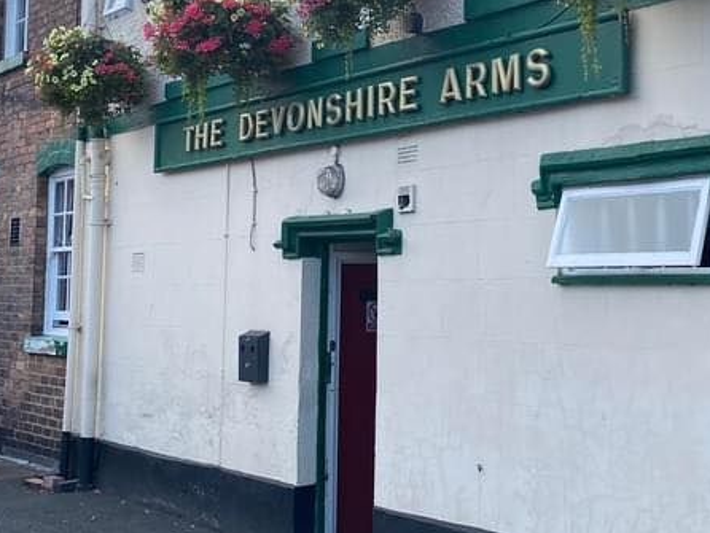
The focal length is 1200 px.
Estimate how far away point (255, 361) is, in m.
8.86
